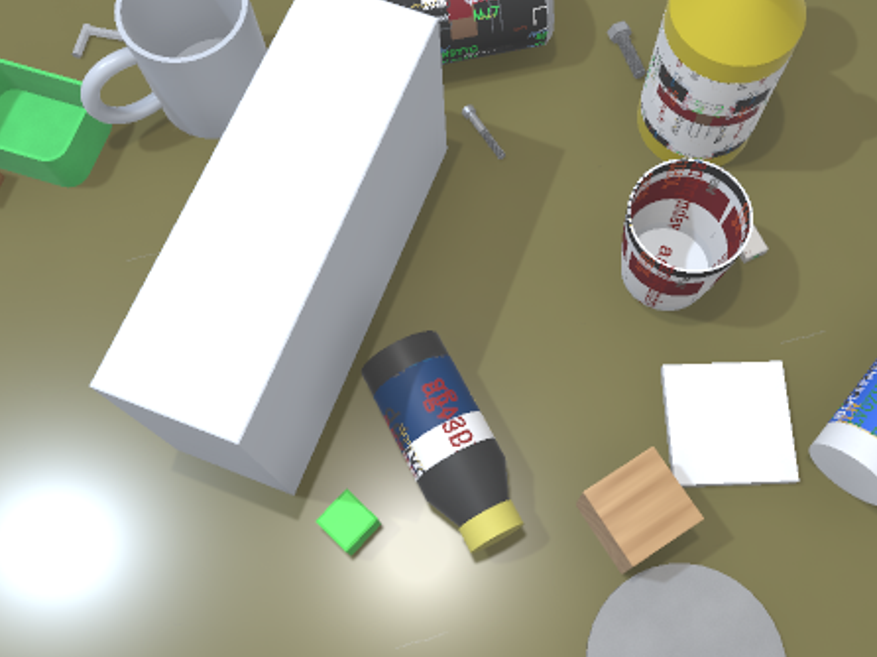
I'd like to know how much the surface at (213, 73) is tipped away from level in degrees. 90
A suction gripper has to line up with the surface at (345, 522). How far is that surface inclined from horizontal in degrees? 0
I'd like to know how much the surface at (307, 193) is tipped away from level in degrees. 0
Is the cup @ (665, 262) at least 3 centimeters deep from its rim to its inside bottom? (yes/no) yes
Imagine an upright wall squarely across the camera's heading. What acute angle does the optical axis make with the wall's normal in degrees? 72
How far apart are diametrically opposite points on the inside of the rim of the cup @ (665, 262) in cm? 6
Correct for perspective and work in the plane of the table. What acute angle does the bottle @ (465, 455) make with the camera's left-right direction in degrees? 63
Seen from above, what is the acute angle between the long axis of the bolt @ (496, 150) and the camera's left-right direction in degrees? 58
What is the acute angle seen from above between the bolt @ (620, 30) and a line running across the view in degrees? 70
